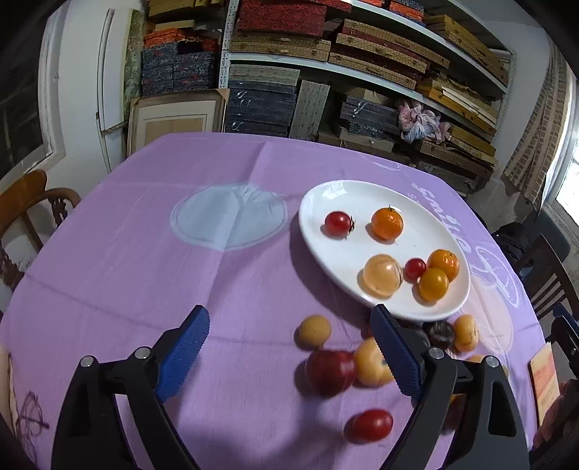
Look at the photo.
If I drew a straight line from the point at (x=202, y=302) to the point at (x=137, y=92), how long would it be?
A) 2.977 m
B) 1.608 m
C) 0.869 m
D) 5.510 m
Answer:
B
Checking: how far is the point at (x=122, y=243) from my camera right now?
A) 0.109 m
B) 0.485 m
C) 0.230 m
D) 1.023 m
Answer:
C
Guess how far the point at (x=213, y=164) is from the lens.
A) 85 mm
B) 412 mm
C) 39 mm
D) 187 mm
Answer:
B
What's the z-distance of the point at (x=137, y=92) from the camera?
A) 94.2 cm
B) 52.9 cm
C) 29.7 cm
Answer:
A
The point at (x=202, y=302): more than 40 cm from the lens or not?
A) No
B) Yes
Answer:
A
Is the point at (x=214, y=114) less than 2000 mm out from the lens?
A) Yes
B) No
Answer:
A
